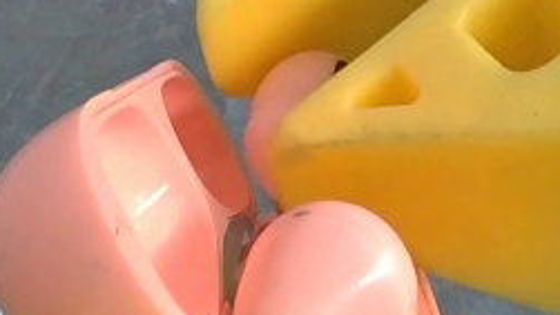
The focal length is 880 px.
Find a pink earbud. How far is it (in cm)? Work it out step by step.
Location: (326, 300)
Opposite edges: (235, 302), (416, 302)
Apparent size = 416 - 235 = 181 px
True size: about 1.4 cm
Depth = focal length * true size / apparent size = 880 * 1.4 / 181 = 6.8 cm
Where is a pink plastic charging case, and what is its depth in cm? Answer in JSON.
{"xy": [110, 213], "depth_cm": 5.9}
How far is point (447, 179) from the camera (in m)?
0.08
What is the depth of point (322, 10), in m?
0.11
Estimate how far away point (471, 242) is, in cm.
8.6
